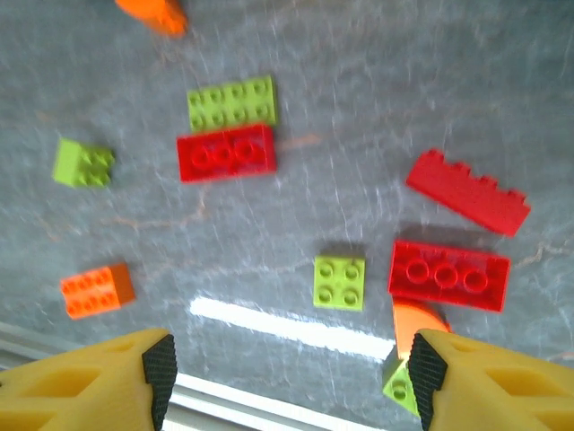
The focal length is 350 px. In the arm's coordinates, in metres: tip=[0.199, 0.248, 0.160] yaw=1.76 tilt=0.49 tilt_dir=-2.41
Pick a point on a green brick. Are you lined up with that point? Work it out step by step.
Green brick: at (339, 276)
Where the gripper would land: (346, 260)
Offset right in the picture ≈ -0.004 m
Offset up in the picture ≈ -0.009 m
Picture right, in the arm's axes = (cos(yaw), sin(yaw)) = (cos(1.76), sin(1.76)) = (-0.188, 0.982)
Picture up, in the arm's axes = (-sin(yaw), cos(yaw)) = (-0.982, -0.188)
Move = offset right · picture right + offset up · picture up = -0.004 · (-0.188, 0.982) + (-0.009) · (-0.982, -0.188) = (0.010, -0.002) m
Target = tip + move = (0.199, 0.248) + (0.010, -0.002) = (0.209, 0.246) m
Length of the move = √(0.010² + (-0.002)²) = 0.010 m
Lined up (within 0.02 m)? 0.010 < 0.02, so yes
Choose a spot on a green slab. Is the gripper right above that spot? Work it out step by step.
Green slab: at (82, 165)
Where the gripper would land: (346, 260)
Offset right in the picture ≈ -0.188 m
Offset up in the picture ≈ 0.064 m
Picture right, in the arm's axes = (cos(yaw), sin(yaw)) = (cos(1.76), sin(1.76)) = (-0.188, 0.982)
Picture up, in the arm's axes = (-sin(yaw), cos(yaw)) = (-0.982, -0.188)
Move = offset right · picture right + offset up · picture up = -0.188 · (-0.188, 0.982) + 0.064 · (-0.982, -0.188) = (-0.028, -0.197) m
Target = tip + move = (0.199, 0.248) + (-0.028, -0.197) = (0.171, 0.051) m
Length of the move = √((-0.028)² + (-0.197)²) = 0.199 m
Lined up (within 0.02 m)? 0.199 ≥ 0.02, so no
